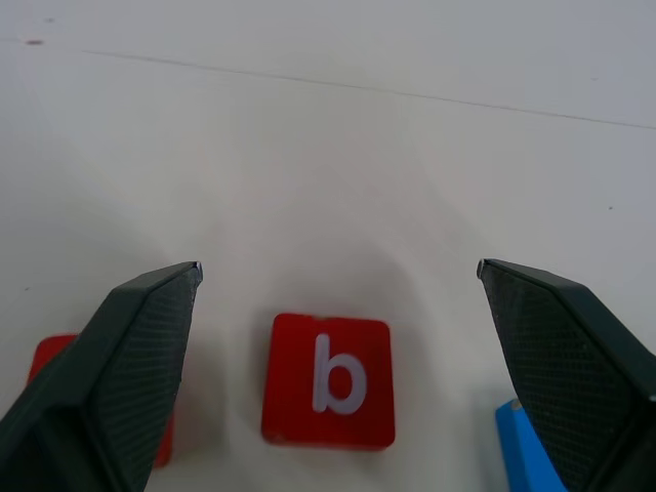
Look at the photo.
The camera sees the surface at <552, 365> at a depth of 71 mm.
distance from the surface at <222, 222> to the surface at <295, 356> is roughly 54 mm
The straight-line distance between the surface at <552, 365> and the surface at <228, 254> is 92 mm.
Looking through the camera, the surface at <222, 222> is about 134 mm away.
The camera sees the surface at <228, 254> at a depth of 128 mm.
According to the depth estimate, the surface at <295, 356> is 103 mm from the camera.
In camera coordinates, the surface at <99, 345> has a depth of 61 mm.
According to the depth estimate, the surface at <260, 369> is 111 mm from the camera.
